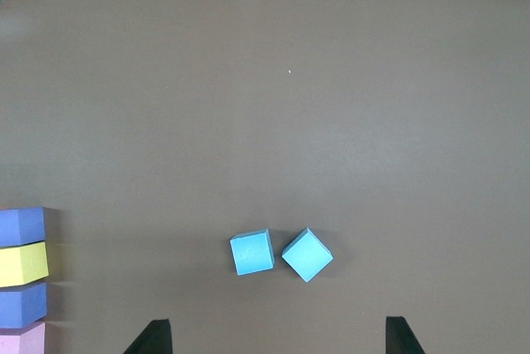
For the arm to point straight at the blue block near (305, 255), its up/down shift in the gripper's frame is 4in down.
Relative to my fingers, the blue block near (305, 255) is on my right.
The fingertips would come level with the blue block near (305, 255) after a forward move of 17in.
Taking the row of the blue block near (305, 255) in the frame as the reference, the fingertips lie below it.
